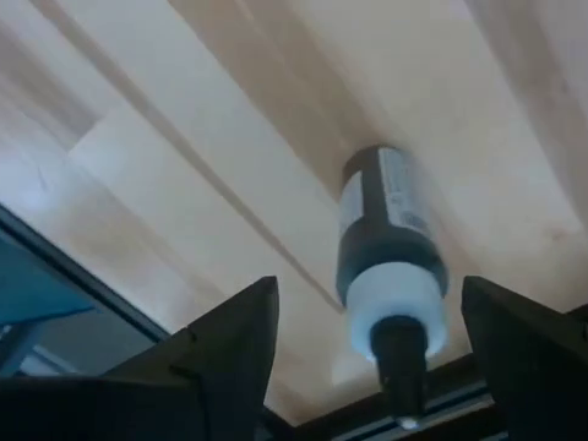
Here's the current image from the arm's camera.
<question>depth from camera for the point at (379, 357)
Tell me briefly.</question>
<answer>Depth: 9.4 cm.</answer>
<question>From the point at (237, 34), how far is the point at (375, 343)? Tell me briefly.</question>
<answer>Estimated: 12.8 cm.</answer>
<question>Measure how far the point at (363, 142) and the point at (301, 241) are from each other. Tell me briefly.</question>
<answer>About 6.1 cm apart.</answer>
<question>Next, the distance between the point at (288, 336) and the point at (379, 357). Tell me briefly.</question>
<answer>Around 15.3 cm, point to point.</answer>
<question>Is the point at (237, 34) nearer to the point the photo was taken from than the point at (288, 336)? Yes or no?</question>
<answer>yes</answer>
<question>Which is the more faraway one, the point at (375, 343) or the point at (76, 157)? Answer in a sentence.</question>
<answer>The point at (76, 157) is the more distant one.</answer>
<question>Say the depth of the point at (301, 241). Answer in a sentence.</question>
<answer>That's 20.5 cm.</answer>
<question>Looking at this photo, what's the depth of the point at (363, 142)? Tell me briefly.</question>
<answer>Depth: 17.3 cm.</answer>
